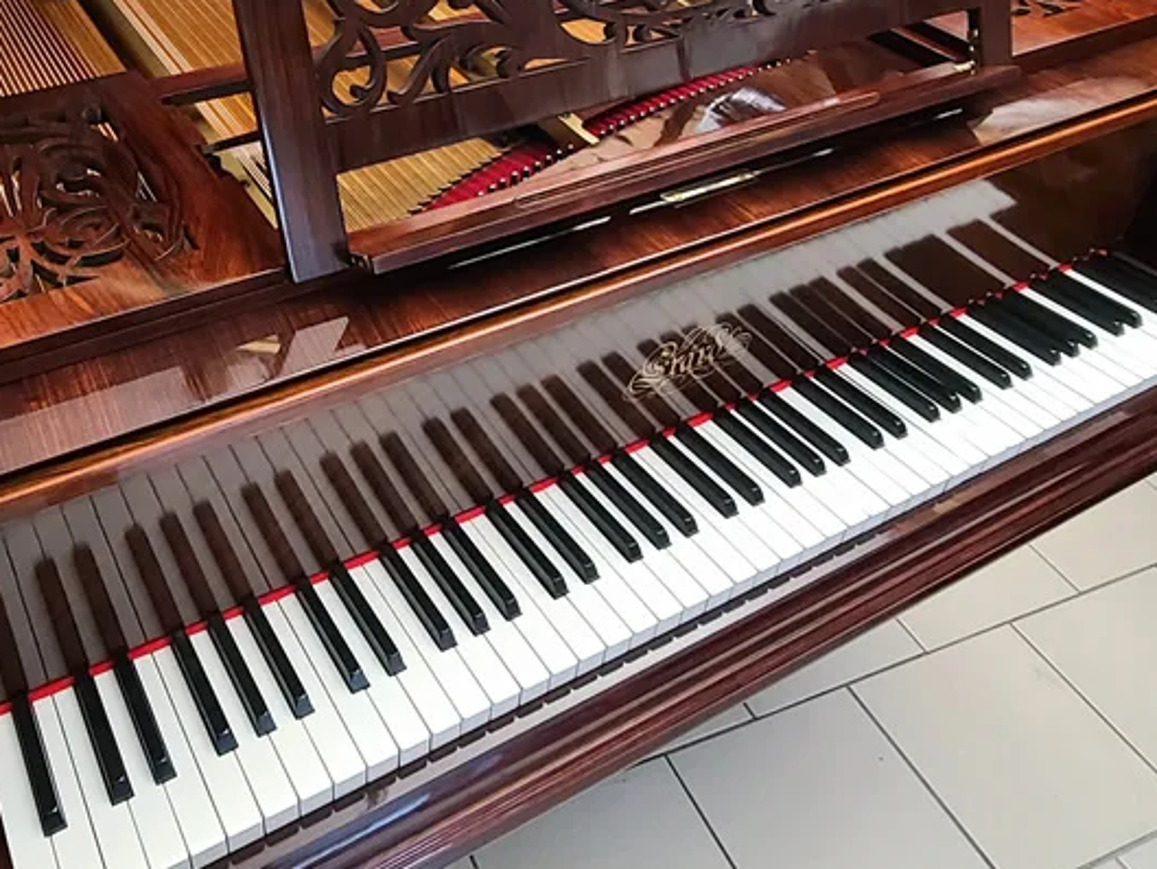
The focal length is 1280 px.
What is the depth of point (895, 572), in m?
1.10
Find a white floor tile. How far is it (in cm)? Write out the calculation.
Position in the image: (1018, 756)
Endpoints: (895, 668), (1131, 839)
Size in pixels = sqrt((1131 - 895)^2 + (839 - 668)^2) = 291 px
Actual size: about 34.5 cm
Depth = focal length * actual size / size in pixels = 1280 * 34.5 / 291 = 151.8 cm
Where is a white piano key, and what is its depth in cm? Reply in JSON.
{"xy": [25, 837], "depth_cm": 81.6}
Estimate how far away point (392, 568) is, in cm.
97.8
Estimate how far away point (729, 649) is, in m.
1.03
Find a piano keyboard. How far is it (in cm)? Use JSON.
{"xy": [508, 561], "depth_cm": 99.8}
